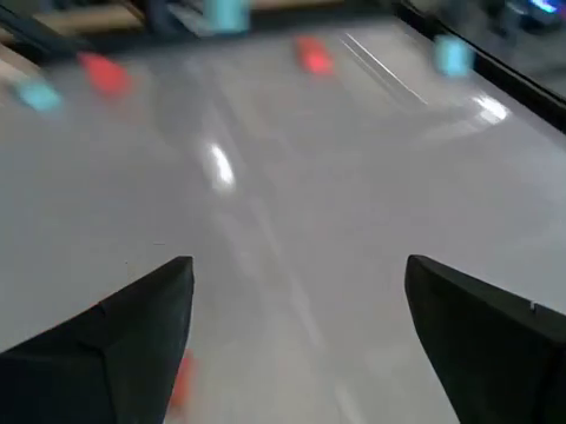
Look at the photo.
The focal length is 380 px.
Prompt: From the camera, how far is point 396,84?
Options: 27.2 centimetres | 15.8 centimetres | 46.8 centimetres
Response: 46.8 centimetres

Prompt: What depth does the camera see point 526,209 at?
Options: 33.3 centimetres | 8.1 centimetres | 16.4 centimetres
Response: 33.3 centimetres

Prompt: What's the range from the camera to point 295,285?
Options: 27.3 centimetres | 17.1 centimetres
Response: 27.3 centimetres

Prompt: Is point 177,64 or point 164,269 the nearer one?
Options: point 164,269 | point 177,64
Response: point 164,269

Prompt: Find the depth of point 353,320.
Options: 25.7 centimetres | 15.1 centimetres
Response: 25.7 centimetres

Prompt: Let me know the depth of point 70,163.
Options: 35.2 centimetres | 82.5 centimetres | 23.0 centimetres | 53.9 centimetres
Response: 35.2 centimetres

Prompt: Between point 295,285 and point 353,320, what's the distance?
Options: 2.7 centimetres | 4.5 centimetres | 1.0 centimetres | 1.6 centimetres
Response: 4.5 centimetres

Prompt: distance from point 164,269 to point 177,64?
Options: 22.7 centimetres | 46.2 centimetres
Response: 46.2 centimetres

